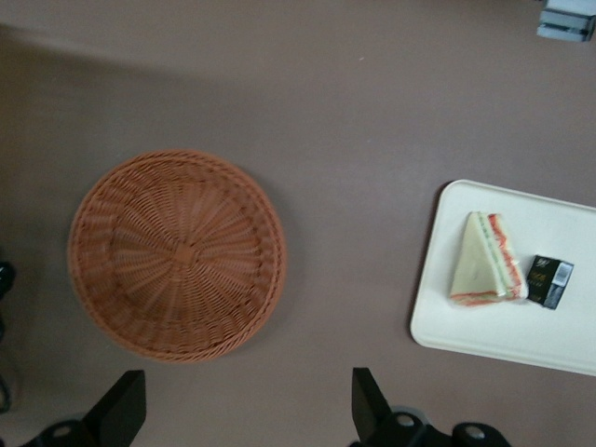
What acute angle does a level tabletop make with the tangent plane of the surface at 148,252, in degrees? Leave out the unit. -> 1
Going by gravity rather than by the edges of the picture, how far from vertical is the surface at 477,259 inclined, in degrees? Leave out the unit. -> 4
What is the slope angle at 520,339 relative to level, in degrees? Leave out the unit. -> 1
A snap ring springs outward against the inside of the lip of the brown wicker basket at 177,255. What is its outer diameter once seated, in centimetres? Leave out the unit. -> 27.4
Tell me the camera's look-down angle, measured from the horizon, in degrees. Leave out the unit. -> 85
